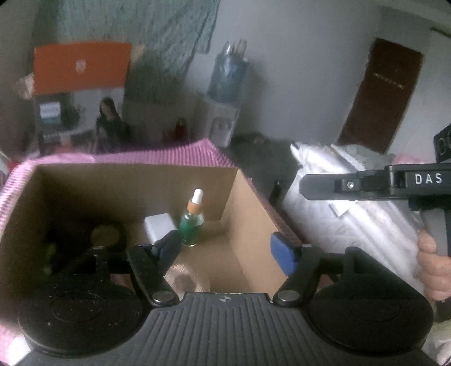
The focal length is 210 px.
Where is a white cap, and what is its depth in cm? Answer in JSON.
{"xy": [196, 200], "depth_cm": 27.4}
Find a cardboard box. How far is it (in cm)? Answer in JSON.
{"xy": [232, 253], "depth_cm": 32.2}
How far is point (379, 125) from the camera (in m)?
2.117
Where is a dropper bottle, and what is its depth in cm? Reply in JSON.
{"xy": [191, 220], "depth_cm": 28.6}
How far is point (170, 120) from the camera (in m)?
1.594
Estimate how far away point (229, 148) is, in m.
1.768
